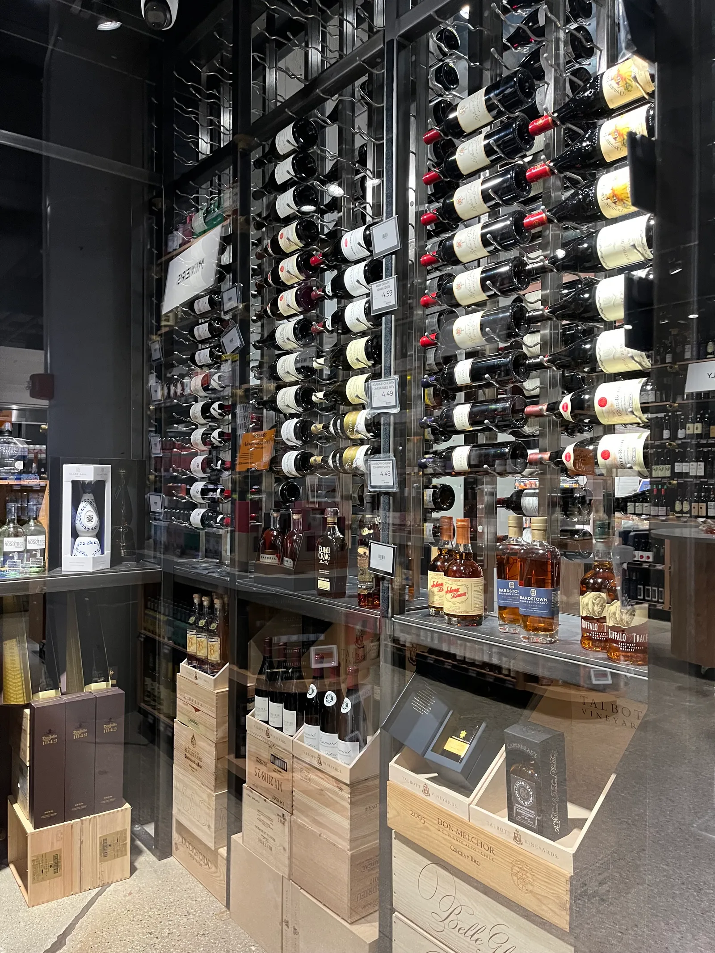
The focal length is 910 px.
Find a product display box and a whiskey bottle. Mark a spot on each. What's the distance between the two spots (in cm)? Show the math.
Product display box: at (86, 518), depth ≈ 274.0 cm
Whiskey bottle: at (597, 592), depth ≈ 175.5 cm
Offset across the image ≈ 128.8 cm
Depth offset = 274.0 − 175.5 = 98.5 cm
Straight-line distance = √(offset across the image² + depth offset²) = √(128.8² + 98.5²) = 162.1 cm
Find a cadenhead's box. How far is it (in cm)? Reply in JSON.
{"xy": [47, 762], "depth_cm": 261.3}
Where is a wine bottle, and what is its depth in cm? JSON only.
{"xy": [602, 95], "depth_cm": 172.5}
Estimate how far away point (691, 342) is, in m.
1.417
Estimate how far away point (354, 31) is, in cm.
234.9
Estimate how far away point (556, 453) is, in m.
1.886
